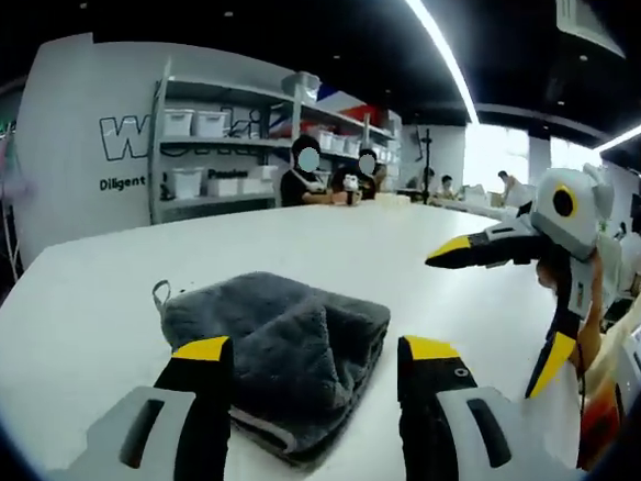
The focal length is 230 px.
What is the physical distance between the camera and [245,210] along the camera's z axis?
283.9 cm

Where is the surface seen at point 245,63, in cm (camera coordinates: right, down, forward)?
(-96.1, -231.3, 227.4)

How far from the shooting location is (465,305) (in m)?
0.337

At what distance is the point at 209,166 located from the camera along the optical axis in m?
2.379

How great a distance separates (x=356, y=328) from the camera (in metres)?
0.174

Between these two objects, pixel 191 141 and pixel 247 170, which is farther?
pixel 247 170

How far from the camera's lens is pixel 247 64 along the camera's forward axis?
2306mm

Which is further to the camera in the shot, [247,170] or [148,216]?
[247,170]

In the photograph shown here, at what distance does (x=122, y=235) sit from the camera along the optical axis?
594mm

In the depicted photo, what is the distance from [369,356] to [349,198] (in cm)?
130.0

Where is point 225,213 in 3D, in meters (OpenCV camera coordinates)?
(-1.141, -0.323, 2.635)

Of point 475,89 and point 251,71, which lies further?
point 475,89

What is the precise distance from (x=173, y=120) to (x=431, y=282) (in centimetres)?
206.2

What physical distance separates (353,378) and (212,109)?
9.475 feet

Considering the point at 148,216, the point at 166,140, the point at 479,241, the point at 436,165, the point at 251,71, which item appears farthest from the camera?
the point at 436,165

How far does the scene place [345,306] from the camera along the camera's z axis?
212 mm

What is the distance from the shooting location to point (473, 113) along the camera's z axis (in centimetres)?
355.8

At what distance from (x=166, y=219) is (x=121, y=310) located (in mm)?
2261

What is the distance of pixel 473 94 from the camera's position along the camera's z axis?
3.398 metres

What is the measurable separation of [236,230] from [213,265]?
29.5 cm

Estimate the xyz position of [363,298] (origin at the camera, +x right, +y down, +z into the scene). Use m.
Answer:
(0.071, 0.094, 0.369)

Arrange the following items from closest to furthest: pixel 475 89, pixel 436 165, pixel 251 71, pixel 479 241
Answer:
pixel 479 241
pixel 251 71
pixel 475 89
pixel 436 165

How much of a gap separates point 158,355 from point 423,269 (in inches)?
20.31
